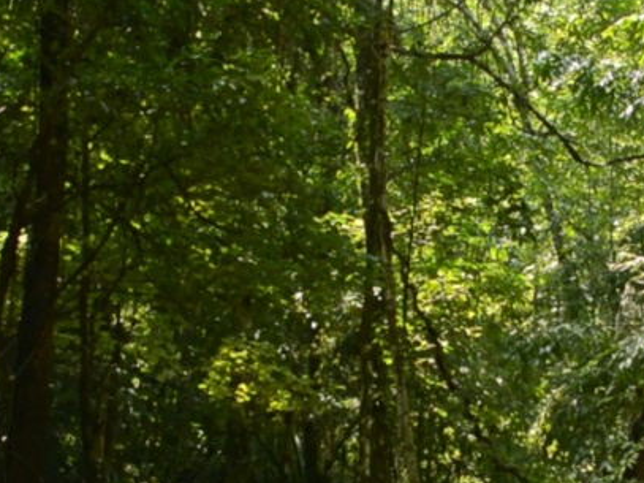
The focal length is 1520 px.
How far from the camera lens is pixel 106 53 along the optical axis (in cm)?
1446

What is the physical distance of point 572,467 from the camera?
59.1ft

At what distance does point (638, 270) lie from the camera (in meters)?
16.9

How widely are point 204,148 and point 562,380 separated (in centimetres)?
515

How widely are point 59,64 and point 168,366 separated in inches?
194

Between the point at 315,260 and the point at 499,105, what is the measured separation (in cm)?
335

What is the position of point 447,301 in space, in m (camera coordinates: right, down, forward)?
(1.49, 0.71, 18.02)

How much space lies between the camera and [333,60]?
57.1ft

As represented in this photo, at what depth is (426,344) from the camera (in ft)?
58.7

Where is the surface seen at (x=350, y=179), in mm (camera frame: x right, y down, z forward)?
(379, -780, 19491)

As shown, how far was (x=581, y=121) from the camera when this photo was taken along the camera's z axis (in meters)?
20.6

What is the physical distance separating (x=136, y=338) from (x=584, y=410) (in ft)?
19.0

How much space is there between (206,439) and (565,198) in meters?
6.67

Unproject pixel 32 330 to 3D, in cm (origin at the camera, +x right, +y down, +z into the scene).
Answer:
(-285, 90, 1556)

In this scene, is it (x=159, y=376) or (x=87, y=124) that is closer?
(x=87, y=124)

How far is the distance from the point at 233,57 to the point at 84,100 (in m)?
1.59

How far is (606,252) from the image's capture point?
71.3 feet

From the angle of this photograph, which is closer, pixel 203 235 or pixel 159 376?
pixel 203 235

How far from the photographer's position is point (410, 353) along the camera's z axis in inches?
686

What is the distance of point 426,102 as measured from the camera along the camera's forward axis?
17.0 meters

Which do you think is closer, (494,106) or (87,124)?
(87,124)
